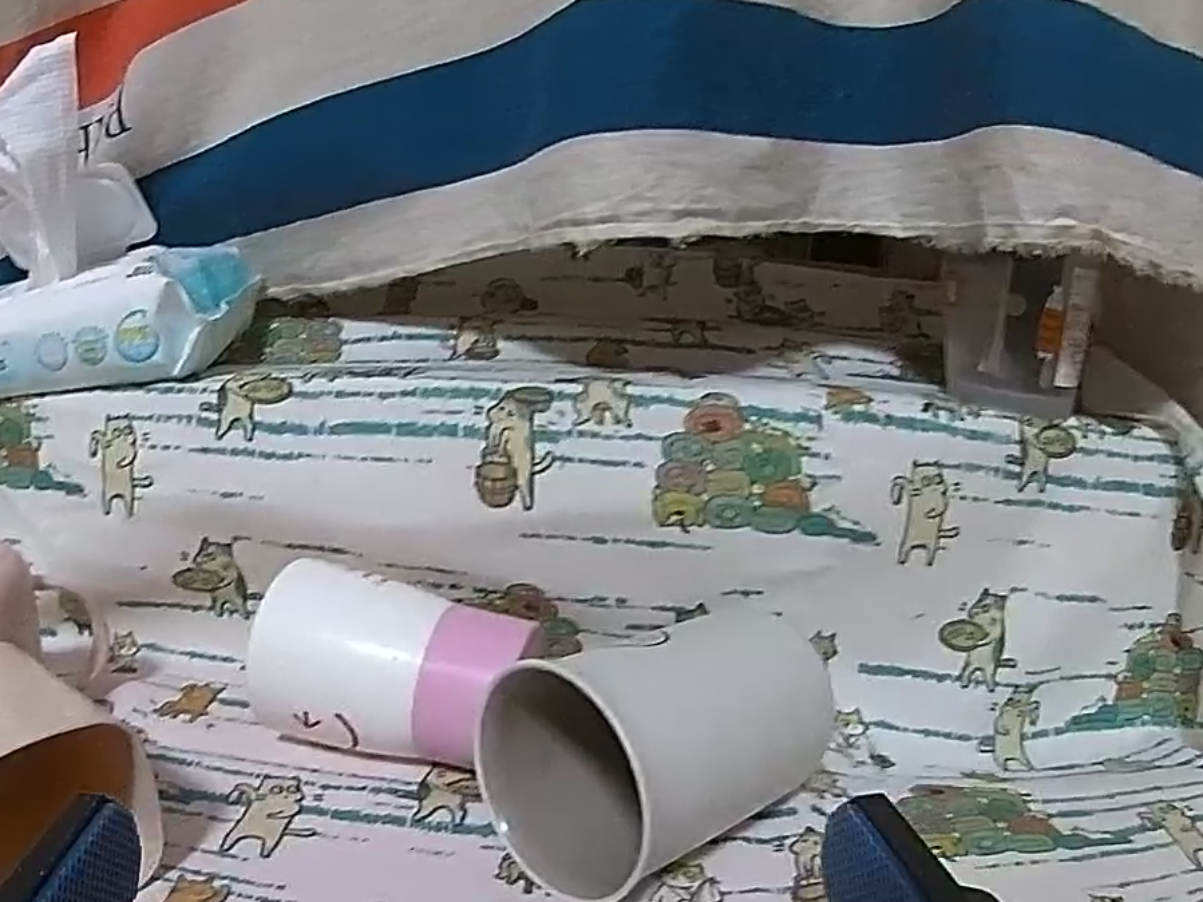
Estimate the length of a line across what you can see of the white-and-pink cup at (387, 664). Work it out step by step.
True size ≈ 7.1 cm
Edge pixels: (362, 754), (411, 585)
Size in the image = √((411 − 362)² + (754 − 585)²) = 176 px
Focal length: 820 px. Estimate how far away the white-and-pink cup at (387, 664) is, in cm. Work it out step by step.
Depth = focal length × true size / size in the image = 820 × 7.1 / 176 = 33.1 cm
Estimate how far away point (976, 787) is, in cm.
30.8
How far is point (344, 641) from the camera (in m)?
0.317
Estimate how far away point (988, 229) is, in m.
0.284
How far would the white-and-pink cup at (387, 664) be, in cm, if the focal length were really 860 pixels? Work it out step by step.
Depth = focal length × true size / size in the image = 860 × 7.1 / 176 = 34.7 cm
